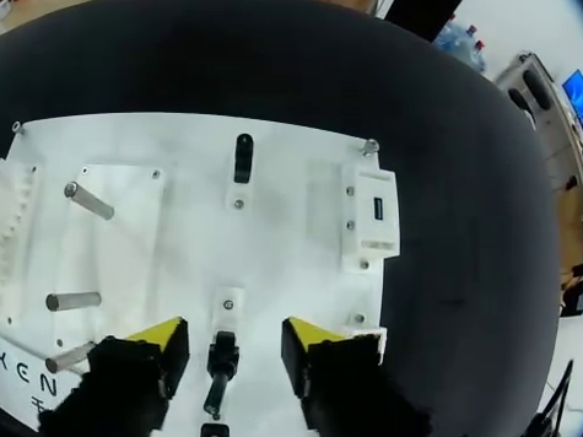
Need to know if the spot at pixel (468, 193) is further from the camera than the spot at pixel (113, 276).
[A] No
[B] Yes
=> [B]
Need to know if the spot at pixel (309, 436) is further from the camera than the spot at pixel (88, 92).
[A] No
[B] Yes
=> [A]
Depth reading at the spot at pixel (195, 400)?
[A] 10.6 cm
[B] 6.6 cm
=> [A]
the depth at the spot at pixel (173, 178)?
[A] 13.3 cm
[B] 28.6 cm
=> [A]
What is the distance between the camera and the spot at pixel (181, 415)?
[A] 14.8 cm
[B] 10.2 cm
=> [B]
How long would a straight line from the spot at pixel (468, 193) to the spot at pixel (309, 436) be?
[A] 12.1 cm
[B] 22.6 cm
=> [B]
